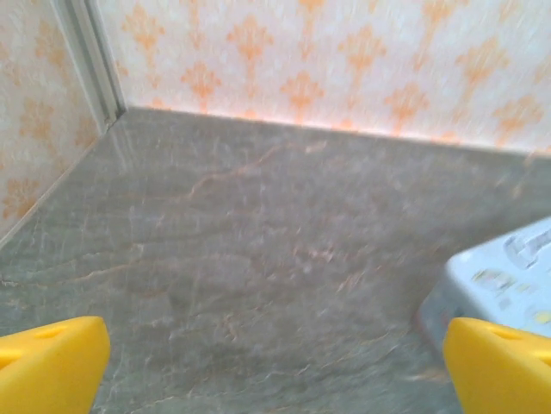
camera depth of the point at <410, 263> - 31.2 cm.
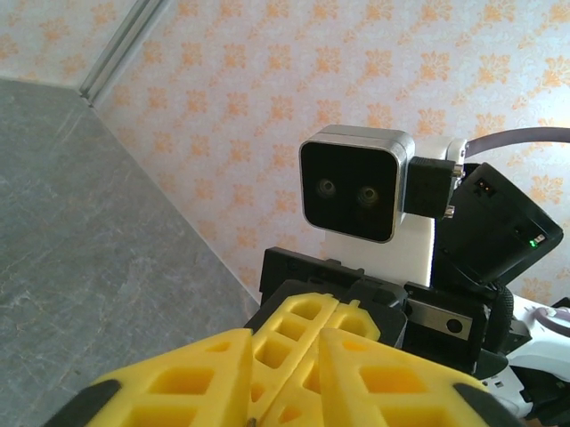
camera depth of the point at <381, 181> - 13.5 cm.
